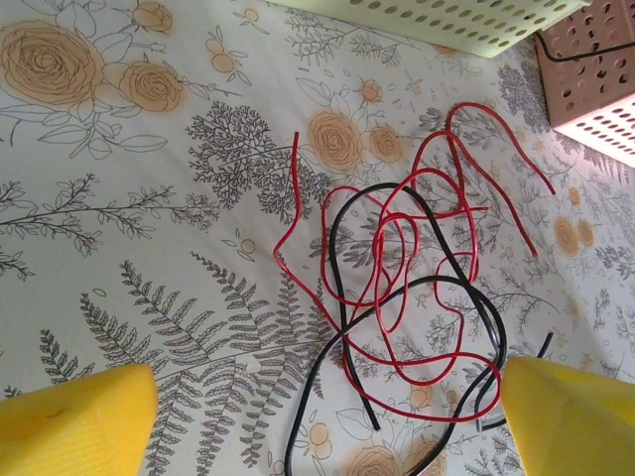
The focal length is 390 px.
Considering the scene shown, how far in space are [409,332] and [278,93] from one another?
0.533 ft

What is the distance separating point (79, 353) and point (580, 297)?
1.278ft

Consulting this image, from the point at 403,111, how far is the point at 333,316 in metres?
0.160

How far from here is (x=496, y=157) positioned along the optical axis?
329mm

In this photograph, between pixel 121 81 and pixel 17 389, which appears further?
pixel 121 81

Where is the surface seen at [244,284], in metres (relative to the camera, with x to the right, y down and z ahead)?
(-0.037, 0.022, 0.188)

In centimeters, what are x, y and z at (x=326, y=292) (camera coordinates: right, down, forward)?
(0.3, 2.9, 21.2)

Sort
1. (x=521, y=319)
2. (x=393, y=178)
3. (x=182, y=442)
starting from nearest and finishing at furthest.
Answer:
(x=182, y=442)
(x=393, y=178)
(x=521, y=319)

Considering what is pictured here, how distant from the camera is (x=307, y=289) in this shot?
205mm

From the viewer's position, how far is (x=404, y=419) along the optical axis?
21.9 cm

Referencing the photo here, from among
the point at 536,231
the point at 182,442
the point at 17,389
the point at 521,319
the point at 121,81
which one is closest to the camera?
the point at 17,389

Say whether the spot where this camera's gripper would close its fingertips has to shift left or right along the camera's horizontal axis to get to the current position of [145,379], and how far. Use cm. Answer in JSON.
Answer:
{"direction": "left", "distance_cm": 4.3}

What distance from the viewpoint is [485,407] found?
10.01 inches

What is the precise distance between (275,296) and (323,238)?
44mm

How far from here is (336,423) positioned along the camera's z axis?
0.197 m

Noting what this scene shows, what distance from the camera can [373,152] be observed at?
25.4 centimetres

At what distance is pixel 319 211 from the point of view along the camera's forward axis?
8.71 inches

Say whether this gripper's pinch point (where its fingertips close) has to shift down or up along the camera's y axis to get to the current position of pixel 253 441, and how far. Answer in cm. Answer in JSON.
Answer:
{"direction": "down", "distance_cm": 5.8}

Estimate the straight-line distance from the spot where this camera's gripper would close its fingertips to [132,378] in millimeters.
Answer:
44

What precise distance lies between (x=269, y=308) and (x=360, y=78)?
169mm

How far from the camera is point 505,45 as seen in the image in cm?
33.3

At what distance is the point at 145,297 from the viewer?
6.46 inches

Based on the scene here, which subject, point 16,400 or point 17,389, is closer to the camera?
point 16,400

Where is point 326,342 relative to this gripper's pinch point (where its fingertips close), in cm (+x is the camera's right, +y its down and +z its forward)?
(0.1, 2.1, 11.1)

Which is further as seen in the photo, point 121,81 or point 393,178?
point 393,178

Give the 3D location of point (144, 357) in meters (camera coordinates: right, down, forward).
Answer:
(-0.073, 0.049, 0.159)

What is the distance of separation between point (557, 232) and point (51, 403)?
39.2cm
